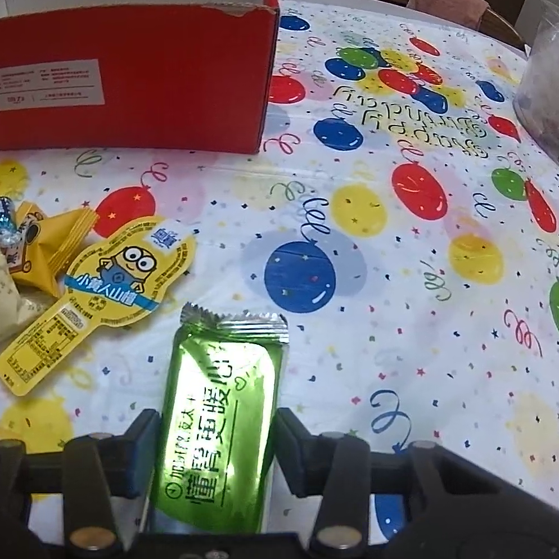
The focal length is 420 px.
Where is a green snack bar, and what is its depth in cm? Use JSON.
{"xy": [213, 468], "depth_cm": 13.1}
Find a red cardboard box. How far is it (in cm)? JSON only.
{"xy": [150, 44], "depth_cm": 19.4}
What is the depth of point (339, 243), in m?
0.235
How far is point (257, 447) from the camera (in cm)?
13.3
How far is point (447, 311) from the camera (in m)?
0.214
